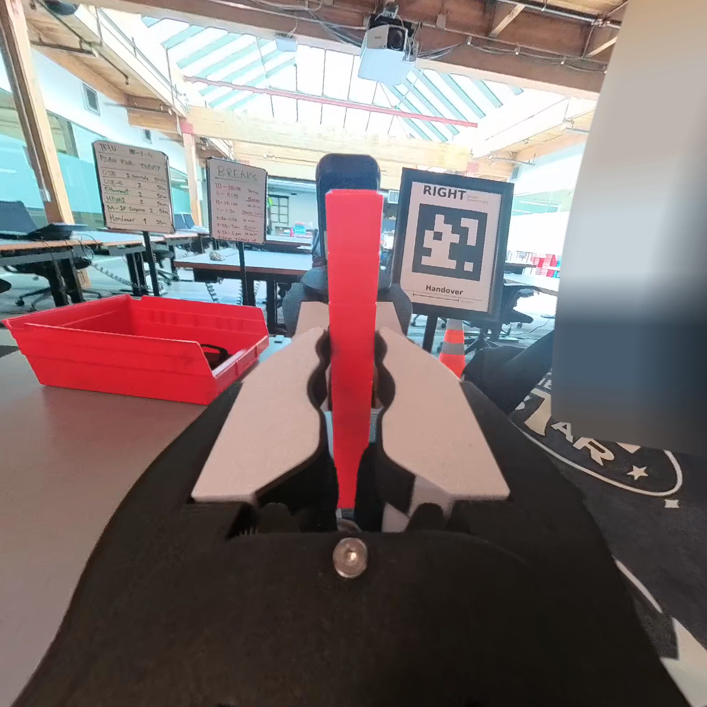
**Depth reading at the red bin at (115, 352), in cm?**
40.3

**Need depth of the red bar at (352, 267) from the camera. Measure in cm.**
11.2

**Work out which of the point at (346, 295) and the point at (436, 304) is closer to the camera.**
point at (346, 295)

**What's the distance to the point at (443, 373) from the camera position, in cm?**
9.8

**Depth of the point at (284, 34) minus depth of the point at (213, 410), in cm?**
306.0

**Tell me the distance from the viewpoint to the point at (165, 211). Measure in cm.**
131.1

